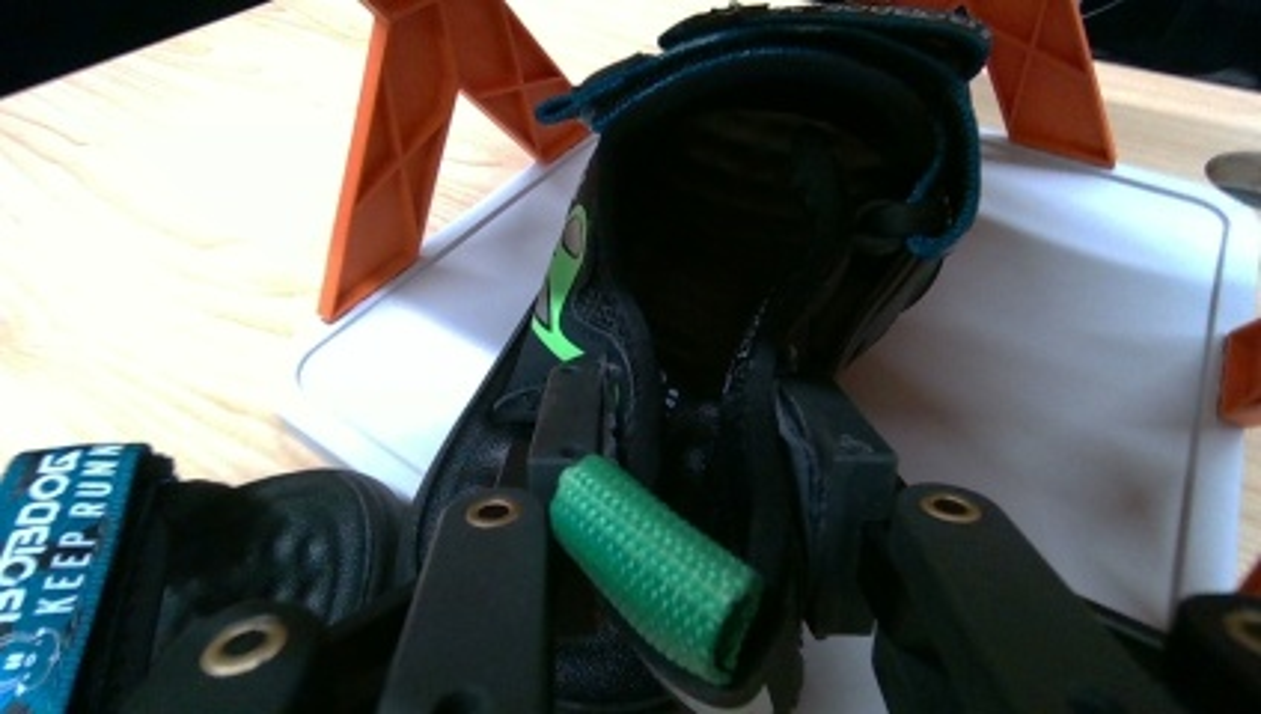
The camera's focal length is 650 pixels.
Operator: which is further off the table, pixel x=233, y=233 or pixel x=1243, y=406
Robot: It's pixel x=1243, y=406.
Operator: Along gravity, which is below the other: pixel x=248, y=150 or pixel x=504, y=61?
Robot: Pixel x=248, y=150 is lower.
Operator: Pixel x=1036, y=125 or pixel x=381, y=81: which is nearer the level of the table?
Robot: Pixel x=1036, y=125 is lower.
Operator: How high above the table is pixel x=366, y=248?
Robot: Its height is 28 millimeters.
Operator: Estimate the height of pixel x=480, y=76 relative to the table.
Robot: It's 60 millimeters up.
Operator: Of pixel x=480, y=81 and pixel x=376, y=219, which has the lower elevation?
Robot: It's pixel x=376, y=219.
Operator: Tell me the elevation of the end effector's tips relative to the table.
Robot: I'd estimate 67 millimeters.
